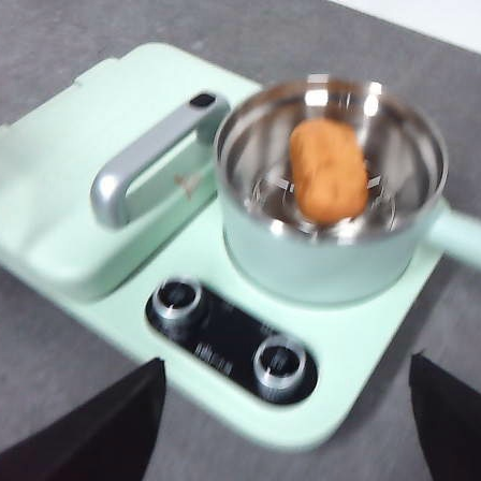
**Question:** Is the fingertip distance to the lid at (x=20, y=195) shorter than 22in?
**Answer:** yes

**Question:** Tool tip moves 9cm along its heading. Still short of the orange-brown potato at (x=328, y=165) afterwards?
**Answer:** yes

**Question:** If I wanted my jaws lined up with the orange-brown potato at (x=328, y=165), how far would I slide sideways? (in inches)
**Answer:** 1.1in to the right

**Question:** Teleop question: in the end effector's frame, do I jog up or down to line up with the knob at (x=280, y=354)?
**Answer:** down

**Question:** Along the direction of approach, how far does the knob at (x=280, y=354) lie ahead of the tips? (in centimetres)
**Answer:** 16.3cm

